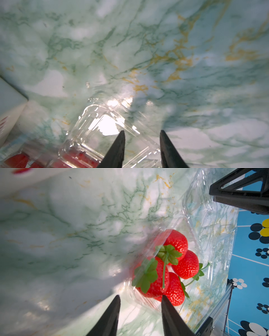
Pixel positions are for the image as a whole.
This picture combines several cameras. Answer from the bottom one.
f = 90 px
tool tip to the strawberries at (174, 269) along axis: 4.0 cm
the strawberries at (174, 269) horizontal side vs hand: Right
